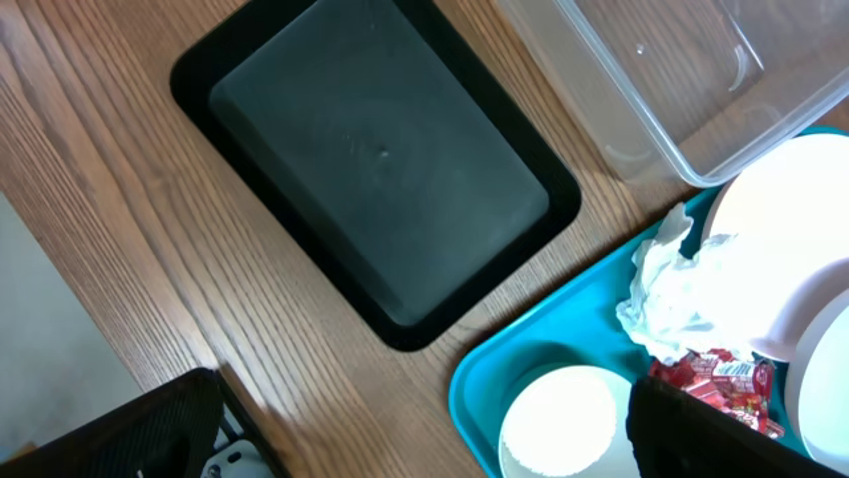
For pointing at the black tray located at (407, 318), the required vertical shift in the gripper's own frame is down.
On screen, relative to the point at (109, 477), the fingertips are higher.
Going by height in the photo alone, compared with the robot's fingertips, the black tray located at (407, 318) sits higher.
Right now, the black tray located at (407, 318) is 260 millimeters from the gripper tips.
